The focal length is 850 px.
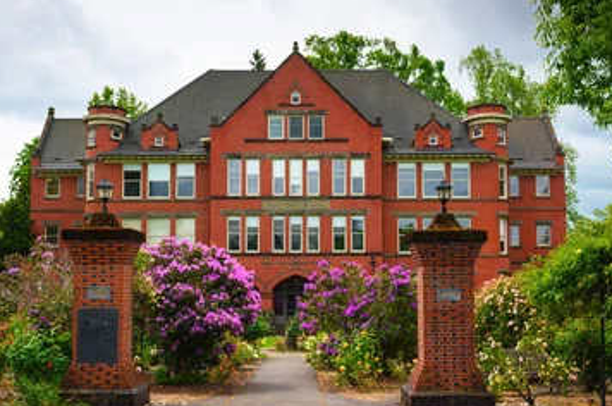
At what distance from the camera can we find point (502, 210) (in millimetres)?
50083

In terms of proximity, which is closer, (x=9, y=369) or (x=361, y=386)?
(x=9, y=369)

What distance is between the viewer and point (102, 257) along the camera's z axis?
1475 centimetres

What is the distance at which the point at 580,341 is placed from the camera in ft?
55.5

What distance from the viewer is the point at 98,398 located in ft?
46.6

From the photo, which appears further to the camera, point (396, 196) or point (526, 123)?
point (526, 123)

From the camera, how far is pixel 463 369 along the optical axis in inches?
571

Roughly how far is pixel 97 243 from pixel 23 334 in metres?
2.22

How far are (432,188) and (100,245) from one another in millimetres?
36466

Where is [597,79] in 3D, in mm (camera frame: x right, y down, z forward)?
(3979, -1677, 11670)

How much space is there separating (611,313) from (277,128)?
116 ft

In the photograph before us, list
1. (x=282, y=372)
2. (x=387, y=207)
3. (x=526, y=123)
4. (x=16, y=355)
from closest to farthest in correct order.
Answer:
(x=16, y=355)
(x=282, y=372)
(x=387, y=207)
(x=526, y=123)

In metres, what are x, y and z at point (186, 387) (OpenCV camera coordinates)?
(-2.57, 3.97, 18.13)

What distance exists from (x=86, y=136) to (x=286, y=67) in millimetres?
15426

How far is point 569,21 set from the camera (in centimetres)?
1078

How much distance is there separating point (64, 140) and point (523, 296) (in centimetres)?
4369

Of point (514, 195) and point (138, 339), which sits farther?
point (514, 195)

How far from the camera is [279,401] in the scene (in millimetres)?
15645

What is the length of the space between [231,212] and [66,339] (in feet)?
107

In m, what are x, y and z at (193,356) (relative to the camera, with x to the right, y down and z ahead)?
(-2.45, 3.35, 18.39)

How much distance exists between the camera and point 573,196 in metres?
64.6

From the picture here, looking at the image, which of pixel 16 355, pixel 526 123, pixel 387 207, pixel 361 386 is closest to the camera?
pixel 16 355

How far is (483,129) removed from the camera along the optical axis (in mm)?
50821
